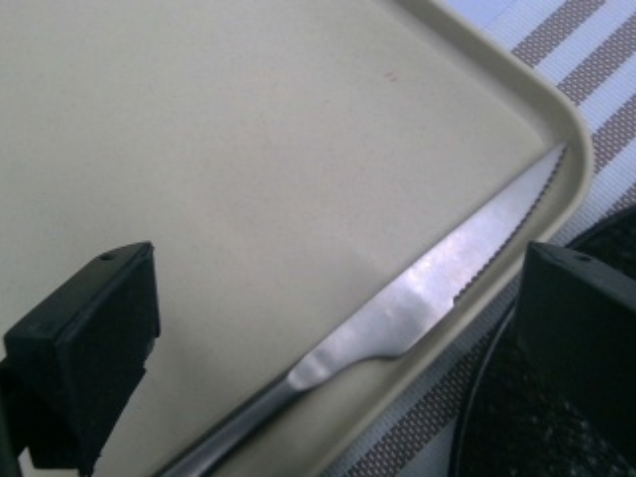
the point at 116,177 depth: 17.0 cm
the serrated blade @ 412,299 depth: 15.4 cm
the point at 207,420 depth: 14.8 cm
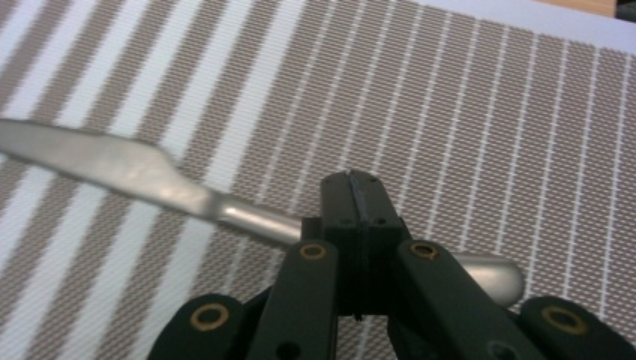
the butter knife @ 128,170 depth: 12.6 cm
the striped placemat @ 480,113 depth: 13.4 cm
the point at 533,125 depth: 13.3 cm
